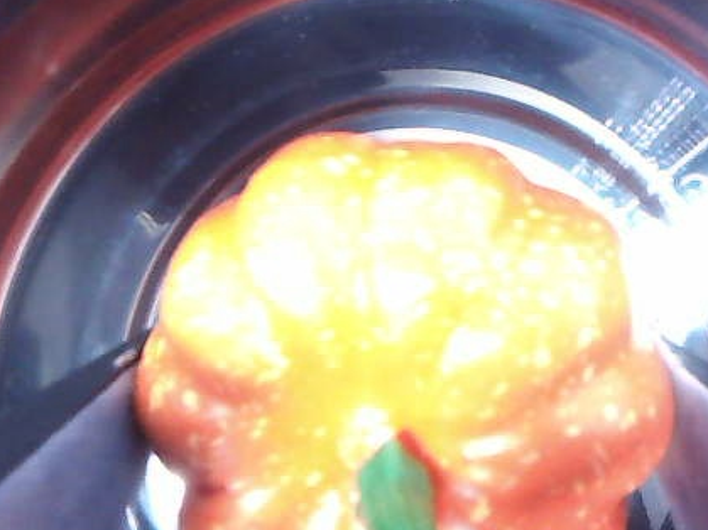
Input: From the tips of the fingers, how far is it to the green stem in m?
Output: 0.05
